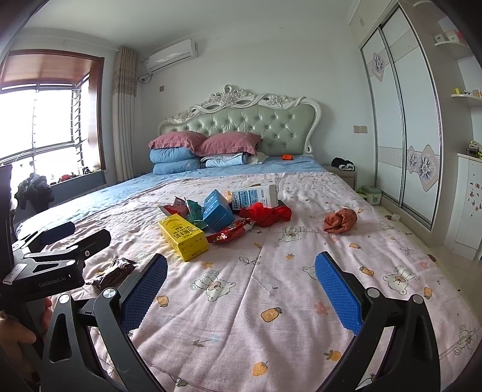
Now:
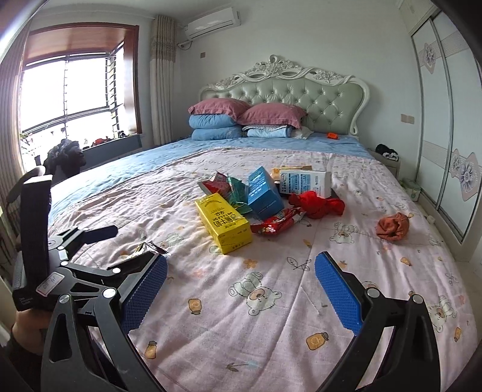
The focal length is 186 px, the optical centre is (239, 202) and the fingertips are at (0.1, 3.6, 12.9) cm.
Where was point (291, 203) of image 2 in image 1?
[242, 216]
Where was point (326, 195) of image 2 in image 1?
[272, 205]
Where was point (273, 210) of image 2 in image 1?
[225, 222]
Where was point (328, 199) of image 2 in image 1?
[275, 208]
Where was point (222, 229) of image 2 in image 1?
[181, 239]
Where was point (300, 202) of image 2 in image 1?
[249, 214]
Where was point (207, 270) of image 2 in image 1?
[171, 274]
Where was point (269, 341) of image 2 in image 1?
[227, 318]
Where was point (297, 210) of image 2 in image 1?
[247, 221]
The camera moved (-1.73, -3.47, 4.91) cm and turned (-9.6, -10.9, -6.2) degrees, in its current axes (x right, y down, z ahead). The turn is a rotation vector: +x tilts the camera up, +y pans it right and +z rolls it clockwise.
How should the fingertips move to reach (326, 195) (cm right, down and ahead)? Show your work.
In image 1: (272, 205)
Lens distortion: small
Corrected for the turn = (272, 205) rotated by (9.6, 10.9, 6.2) degrees = (312, 179)
Shift in y = 179 - 195 = -16 px
Pixels from centre = 179 - 202 = -23 px
Depth = (focal length * move down - pixels from centre * move ahead) / shift = (186 * (-3.47) - (-23) * 4.91) / (-16) = (-645.42 - (-112.93)) / (-16) = -532.49 / (-16) = 33.3 cm
Right of the camera ~ 16.8 cm
Down from the camera ~ -1.4 cm
From the fingertips = (right, down, depth) - fingertips = (16.8, -1.4, 33.3) - (0.1, 3.6, 12.9) = (16.7, -5.0, 20.4) cm
Between the fingers? no
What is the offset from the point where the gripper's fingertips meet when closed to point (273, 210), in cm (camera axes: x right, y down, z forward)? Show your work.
In image 1: (225, 222)
Lens distortion: small
Corrected for the turn = (225, 222) rotated by (9.6, 10.9, 6.2) degrees = (260, 191)
Shift in y = 191 - 210 = -19 px
Pixels from centre = 191 - 202 = -11 px
Depth = (focal length * move down - pixels from centre * move ahead) / shift = (186 * (-3.47) - (-11) * 4.91) / (-19) = (-645.42 - (-54.01)) / (-19) = -591.41 / (-19) = 31.1 cm
Right of the camera = (x - centre x) * depth / focal length = (273 - 239) * 31.1 / 186 = 5.7 cm
Down from the camera = (y - centre y) * depth / focal length = (210 - 202) * 31.1 / 186 = 1.3 cm
From the fingertips = (right, down, depth) - fingertips = (5.7, 1.3, 31.1) - (0.1, 3.6, 12.9) = (5.6, -2.3, 18.2) cm
Between the fingers? no
